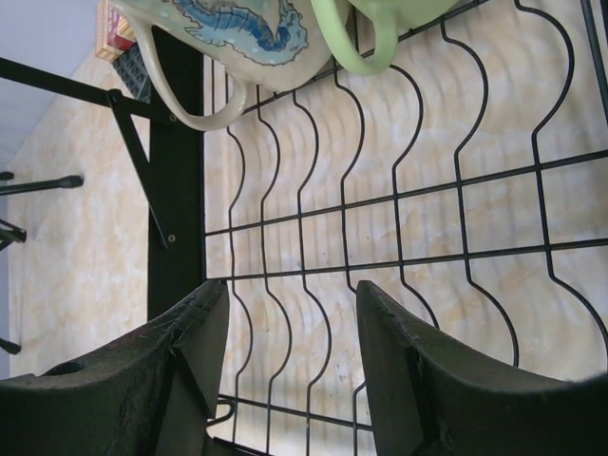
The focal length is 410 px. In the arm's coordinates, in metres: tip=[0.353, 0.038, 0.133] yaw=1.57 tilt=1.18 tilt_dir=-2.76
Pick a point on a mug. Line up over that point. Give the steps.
Mug: pixel (259, 35)
Where the gripper would land: (428, 291)
Error right in the picture ≈ -0.054 m
Error up in the picture ≈ 0.142 m
Picture right, in the arm's axes = (cos(yaw), sin(yaw)) = (cos(1.57), sin(1.57)) = (0.001, 1.000)
Picture up, in the arm's axes = (-sin(yaw), cos(yaw)) = (-1.000, 0.001)
Move = error right × picture right + error up × picture up = -0.054 × (0.001, 1.000) + 0.142 × (-1.000, 0.001) = (-0.142, -0.054) m
Target = tip + move = (0.353, 0.038) + (-0.142, -0.054) = (0.211, -0.016) m
Distance to move = √((-0.142)² + (-0.054)²) = 0.152 m
Already lined up (within 0.02 m)? 0.152 ≥ 0.02, so no
